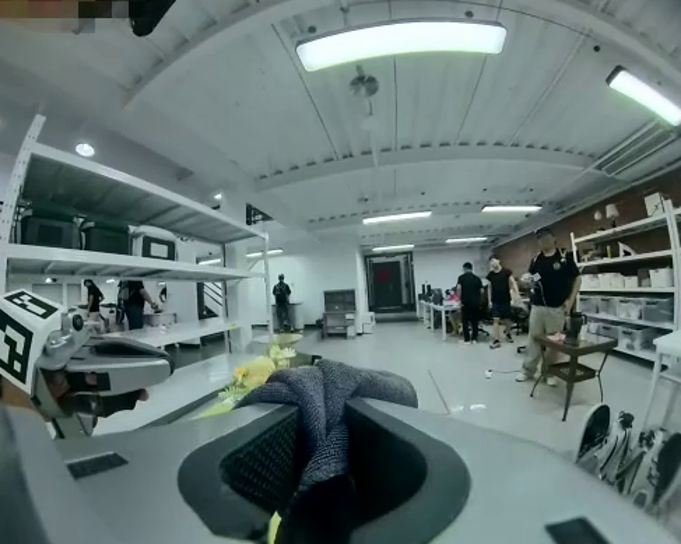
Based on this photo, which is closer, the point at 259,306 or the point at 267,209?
the point at 267,209

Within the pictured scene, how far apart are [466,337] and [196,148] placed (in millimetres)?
5390

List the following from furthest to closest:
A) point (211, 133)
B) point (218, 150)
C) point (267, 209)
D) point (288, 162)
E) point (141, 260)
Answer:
point (267, 209) > point (288, 162) > point (218, 150) > point (211, 133) > point (141, 260)

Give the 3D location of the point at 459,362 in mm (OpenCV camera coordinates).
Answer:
(1914, 1404, 2944)

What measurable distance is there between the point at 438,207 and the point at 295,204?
9.576 feet

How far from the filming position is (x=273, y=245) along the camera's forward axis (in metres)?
5.43

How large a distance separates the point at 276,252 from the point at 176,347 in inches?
132.80

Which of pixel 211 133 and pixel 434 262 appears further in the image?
pixel 434 262

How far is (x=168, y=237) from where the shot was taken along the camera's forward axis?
113.7 cm

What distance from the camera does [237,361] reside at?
178.5cm

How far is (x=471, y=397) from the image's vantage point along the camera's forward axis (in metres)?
1.89

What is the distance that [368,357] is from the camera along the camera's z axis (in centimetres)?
365.0

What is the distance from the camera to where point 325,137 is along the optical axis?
218.6 centimetres

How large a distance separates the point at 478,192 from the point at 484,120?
6.671 ft

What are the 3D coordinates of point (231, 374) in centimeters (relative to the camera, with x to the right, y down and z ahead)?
(-88.0, 81.6, 145.3)

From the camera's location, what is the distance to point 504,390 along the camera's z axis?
1862mm

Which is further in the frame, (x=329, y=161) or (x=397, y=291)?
(x=397, y=291)

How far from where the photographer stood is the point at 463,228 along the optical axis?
528.4 cm

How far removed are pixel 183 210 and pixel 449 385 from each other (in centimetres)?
323.2

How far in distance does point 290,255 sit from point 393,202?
2.93m

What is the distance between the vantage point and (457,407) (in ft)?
5.75

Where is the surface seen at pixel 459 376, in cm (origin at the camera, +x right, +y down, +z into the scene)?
(162.4, 137.4, 244.2)

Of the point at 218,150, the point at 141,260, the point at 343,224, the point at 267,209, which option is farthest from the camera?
the point at 343,224
